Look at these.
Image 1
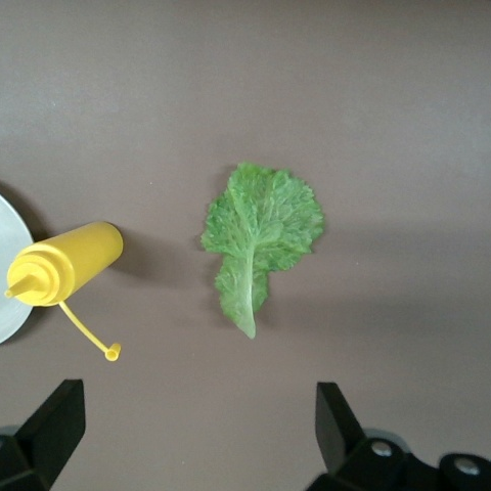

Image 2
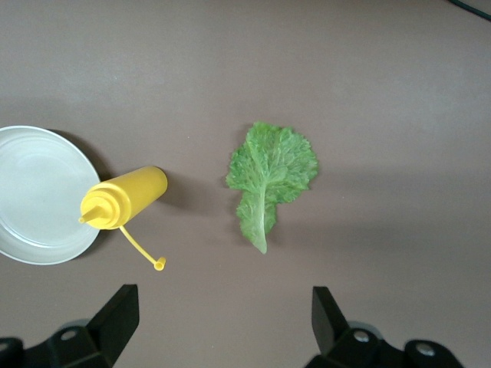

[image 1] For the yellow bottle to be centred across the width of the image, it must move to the right.
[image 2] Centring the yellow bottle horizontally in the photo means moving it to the right.
